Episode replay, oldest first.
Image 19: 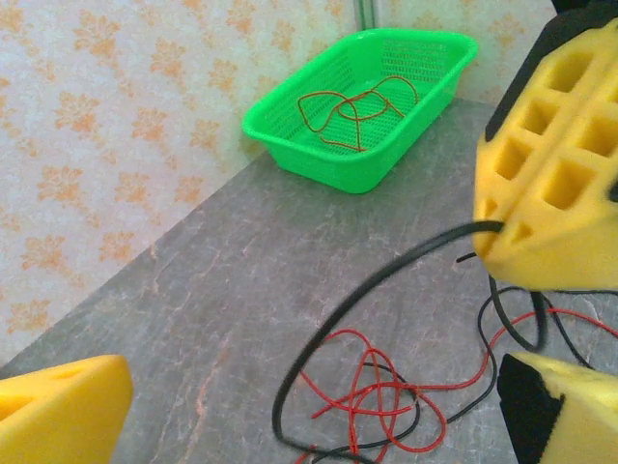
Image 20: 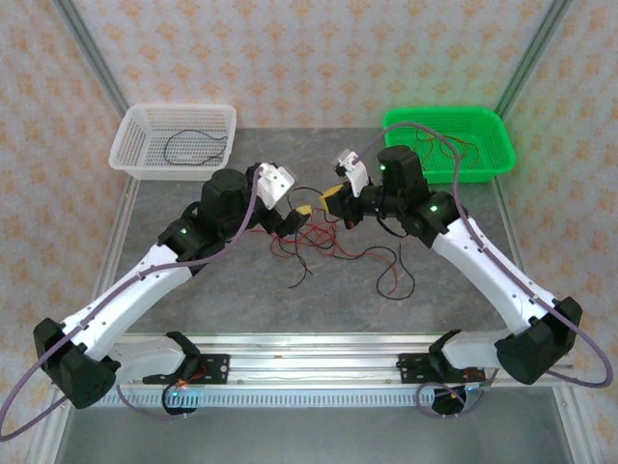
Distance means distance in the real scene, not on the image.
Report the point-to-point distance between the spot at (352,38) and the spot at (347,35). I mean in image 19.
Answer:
0.036 m
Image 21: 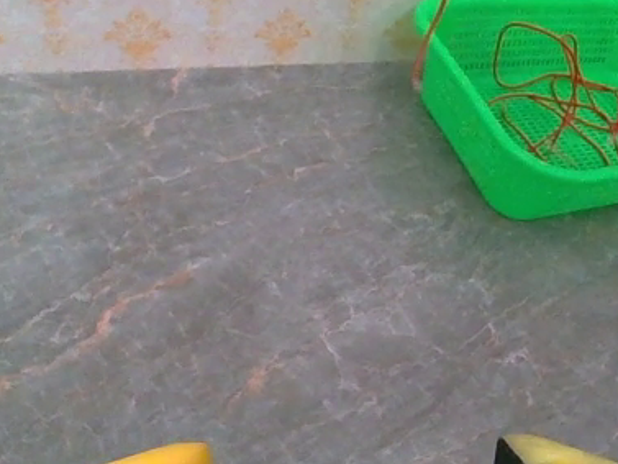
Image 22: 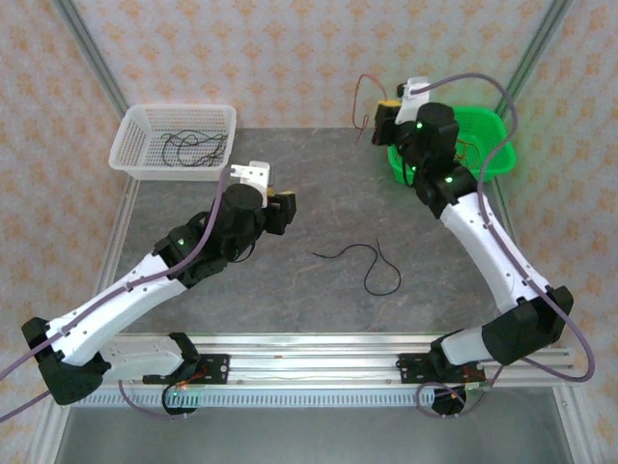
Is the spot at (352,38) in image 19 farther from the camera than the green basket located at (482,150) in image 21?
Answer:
Yep
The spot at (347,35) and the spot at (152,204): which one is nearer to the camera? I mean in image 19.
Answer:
The spot at (152,204)
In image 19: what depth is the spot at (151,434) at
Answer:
0.404 m
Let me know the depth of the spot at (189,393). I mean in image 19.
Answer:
0.424 m
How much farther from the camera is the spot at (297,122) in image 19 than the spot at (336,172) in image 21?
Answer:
0.104 m
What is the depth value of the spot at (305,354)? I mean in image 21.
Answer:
0.469 m
